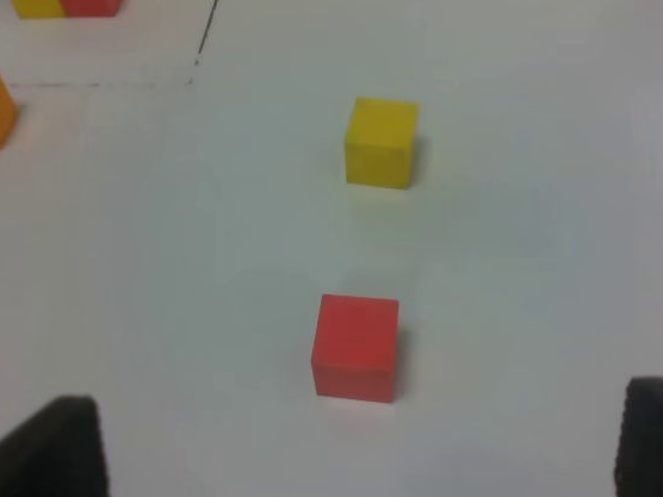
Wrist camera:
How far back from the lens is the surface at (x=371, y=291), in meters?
Estimated at 0.419 m.
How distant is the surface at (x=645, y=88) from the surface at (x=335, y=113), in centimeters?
The distance is about 21.9 cm.
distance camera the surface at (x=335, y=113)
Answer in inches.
It's roughly 20.2 in from the lens.
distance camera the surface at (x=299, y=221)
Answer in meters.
Close to 0.454 m.
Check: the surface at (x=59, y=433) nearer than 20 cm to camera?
yes
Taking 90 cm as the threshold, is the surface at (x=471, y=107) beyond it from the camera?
no
